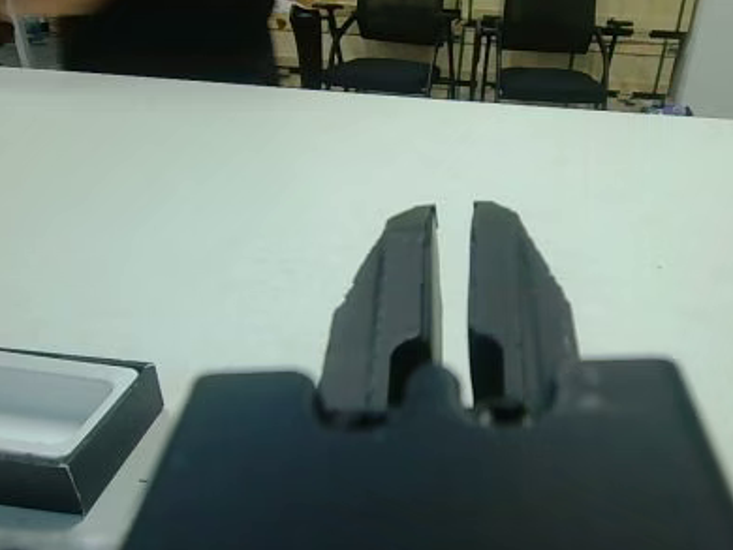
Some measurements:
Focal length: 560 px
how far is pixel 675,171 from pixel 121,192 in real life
43.7 cm
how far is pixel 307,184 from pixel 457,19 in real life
240.2 cm
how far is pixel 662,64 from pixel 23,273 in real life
271.6 cm
